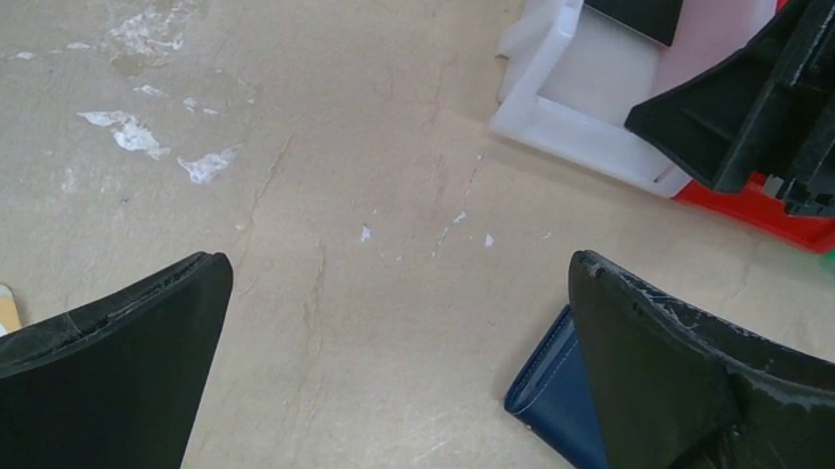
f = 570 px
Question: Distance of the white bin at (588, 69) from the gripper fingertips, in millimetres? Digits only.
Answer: 249

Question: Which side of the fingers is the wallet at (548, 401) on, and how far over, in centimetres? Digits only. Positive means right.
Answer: 7.5

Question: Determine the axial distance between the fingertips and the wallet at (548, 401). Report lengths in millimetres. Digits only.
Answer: 35

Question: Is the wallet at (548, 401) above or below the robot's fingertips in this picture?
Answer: below

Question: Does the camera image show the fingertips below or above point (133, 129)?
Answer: below

